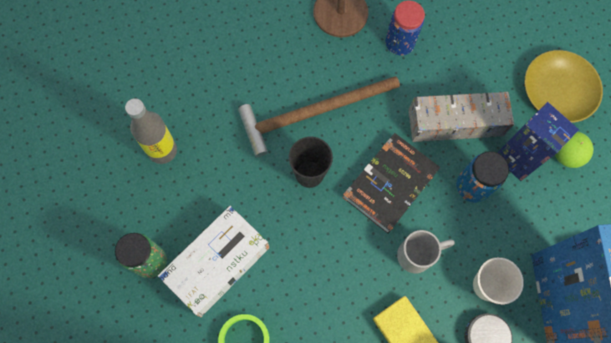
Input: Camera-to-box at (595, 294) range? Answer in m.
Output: Around 0.99 metres.
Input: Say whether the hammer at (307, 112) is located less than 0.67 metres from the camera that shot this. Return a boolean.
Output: False
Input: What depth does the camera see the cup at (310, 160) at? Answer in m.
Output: Around 1.28 metres.
